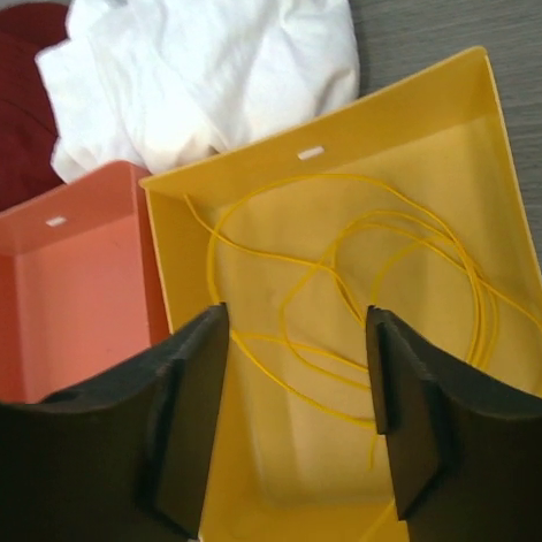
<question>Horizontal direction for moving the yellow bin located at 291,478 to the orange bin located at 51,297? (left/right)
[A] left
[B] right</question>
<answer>[A] left</answer>
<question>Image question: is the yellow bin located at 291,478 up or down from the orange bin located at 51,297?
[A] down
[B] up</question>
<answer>[A] down</answer>
